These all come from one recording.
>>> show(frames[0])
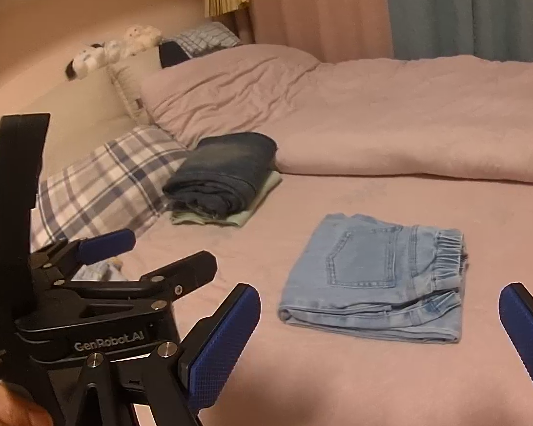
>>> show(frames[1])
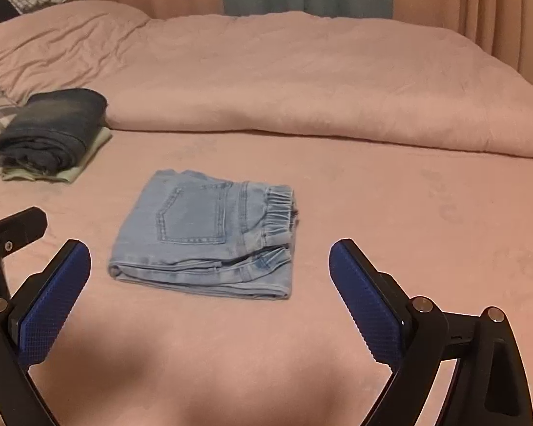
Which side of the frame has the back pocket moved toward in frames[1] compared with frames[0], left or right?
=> left
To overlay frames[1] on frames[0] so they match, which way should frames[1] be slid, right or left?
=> right
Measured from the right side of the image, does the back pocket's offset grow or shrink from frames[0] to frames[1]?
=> grow
